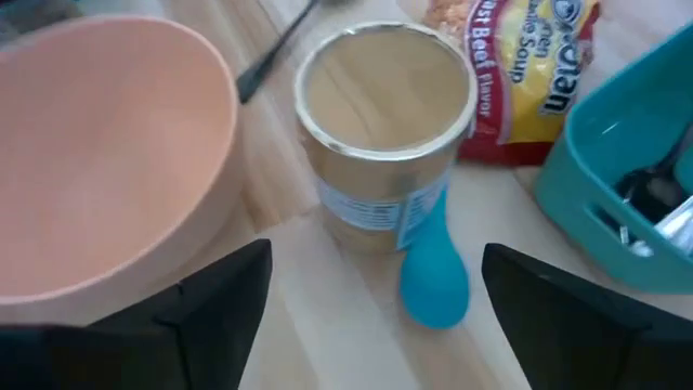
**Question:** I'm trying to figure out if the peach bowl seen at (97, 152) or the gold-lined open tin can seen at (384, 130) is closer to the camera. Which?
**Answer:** The gold-lined open tin can.

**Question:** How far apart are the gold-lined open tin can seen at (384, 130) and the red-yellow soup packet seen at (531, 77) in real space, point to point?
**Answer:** Approximately 5.0 inches.

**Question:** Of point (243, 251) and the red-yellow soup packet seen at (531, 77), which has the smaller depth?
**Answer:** Point (243, 251).

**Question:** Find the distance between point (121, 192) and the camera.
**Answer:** Approximately 8.6 inches.

